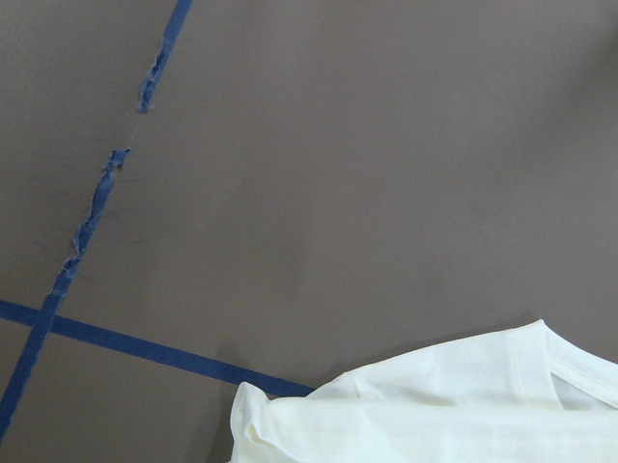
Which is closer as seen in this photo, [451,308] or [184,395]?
[184,395]

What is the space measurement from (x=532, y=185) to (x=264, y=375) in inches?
8.97

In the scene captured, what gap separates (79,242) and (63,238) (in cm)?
1.0

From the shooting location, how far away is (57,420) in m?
0.25

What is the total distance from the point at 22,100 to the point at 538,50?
37.8 centimetres

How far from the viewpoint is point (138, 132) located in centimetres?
29.7

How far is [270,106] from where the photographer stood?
0.31m

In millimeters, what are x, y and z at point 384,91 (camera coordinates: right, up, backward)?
(55, 104, -327)

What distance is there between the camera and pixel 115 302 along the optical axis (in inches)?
10.52

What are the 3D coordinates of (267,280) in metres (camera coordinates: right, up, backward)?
(-0.026, -0.029, -0.281)

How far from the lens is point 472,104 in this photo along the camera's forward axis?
333 mm

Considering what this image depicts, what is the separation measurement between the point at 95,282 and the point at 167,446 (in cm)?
10.4

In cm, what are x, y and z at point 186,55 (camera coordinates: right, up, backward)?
(-8.6, 12.6, -31.6)

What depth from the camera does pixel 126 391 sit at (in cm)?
25.5

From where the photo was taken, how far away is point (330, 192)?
0.988 feet

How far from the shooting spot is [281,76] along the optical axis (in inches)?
12.60

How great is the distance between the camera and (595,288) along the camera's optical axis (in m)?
0.31

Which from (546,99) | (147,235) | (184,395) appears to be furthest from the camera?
(546,99)

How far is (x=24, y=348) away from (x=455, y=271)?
0.27 metres

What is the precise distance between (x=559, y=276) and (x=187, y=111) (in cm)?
27.7

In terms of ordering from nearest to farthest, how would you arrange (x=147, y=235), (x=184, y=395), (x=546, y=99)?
1. (x=184, y=395)
2. (x=147, y=235)
3. (x=546, y=99)

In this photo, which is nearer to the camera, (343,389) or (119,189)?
(343,389)
